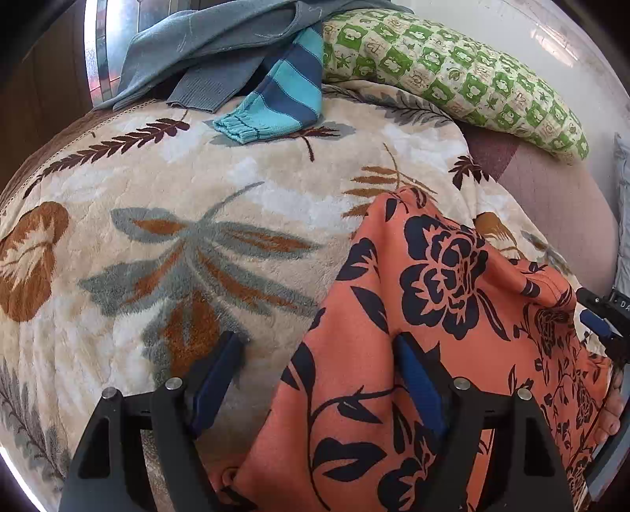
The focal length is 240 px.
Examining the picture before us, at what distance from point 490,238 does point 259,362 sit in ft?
0.886

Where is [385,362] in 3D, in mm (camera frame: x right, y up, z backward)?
(28, -35, -87)

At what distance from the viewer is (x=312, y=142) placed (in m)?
0.216

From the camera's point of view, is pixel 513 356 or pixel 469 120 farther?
pixel 469 120

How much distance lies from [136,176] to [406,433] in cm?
26.1

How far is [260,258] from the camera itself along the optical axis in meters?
0.146

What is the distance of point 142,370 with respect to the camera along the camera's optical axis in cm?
8.8

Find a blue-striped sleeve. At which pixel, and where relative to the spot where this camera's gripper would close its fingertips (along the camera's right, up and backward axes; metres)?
(283, 95), offset (-0.038, 0.252, -0.109)

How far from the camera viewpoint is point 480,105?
0.757 ft

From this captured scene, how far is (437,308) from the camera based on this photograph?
0.120 m

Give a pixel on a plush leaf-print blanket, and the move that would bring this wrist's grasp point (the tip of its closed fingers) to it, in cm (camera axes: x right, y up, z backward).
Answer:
(197,219), offset (-7.8, 6.9, -1.6)

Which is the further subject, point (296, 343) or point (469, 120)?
point (469, 120)

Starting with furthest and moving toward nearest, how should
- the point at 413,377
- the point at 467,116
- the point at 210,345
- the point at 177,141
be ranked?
the point at 467,116, the point at 177,141, the point at 210,345, the point at 413,377

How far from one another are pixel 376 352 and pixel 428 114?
13.68 inches

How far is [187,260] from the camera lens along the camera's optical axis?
130 millimetres

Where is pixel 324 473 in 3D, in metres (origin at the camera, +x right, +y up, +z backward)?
(0.004, -0.075, -0.067)

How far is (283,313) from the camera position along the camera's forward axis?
0.133 metres

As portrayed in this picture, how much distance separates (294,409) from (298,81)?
0.335 meters

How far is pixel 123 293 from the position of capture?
110mm
